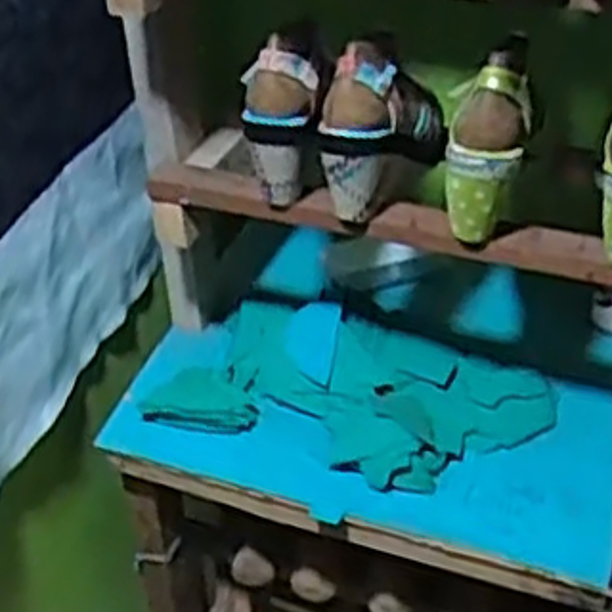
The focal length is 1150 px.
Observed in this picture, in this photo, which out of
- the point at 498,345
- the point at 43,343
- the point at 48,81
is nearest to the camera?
the point at 48,81

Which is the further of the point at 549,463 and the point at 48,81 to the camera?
the point at 549,463

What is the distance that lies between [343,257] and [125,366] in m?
0.29

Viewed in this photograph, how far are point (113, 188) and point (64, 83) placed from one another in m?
0.17

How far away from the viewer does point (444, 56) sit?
103.2cm

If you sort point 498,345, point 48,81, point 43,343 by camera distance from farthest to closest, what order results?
point 498,345 → point 43,343 → point 48,81

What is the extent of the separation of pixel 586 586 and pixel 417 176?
15.89 inches

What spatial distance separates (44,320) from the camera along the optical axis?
114.6cm

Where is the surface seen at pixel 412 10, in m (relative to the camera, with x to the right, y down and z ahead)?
(0.086, -0.240, 0.936)

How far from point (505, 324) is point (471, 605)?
320 millimetres

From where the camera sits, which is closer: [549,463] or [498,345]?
[549,463]

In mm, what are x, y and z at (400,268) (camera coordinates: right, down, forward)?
(110, -44, 1348)

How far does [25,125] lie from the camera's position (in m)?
1.02

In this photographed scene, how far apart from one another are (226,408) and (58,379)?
17.9 centimetres

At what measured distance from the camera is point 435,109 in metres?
1.08

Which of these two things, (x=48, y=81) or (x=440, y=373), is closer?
(x=48, y=81)

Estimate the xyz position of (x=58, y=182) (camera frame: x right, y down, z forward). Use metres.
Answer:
(-0.241, -0.120, 1.107)

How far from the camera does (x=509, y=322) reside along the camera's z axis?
4.408 ft

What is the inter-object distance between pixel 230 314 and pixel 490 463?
0.38 meters

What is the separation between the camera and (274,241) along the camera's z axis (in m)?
1.32

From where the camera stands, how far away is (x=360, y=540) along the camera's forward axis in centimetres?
113.4

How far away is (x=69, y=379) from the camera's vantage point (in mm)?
1235

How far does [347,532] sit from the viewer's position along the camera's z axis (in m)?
1.14
